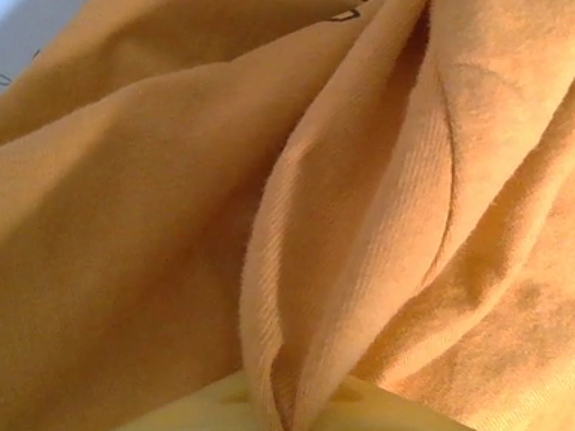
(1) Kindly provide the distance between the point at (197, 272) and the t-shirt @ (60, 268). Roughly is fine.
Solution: 3 cm.
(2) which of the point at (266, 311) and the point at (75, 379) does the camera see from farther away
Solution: The point at (75, 379).
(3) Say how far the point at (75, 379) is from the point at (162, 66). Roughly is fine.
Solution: 8 cm.
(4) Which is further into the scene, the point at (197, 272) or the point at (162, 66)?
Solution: The point at (162, 66).
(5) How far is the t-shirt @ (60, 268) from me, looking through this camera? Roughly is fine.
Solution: 12 cm.
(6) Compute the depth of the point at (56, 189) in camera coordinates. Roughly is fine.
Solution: 12 cm.
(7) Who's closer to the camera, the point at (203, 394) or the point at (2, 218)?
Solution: The point at (203, 394).
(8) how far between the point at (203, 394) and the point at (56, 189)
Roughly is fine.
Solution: 6 cm.
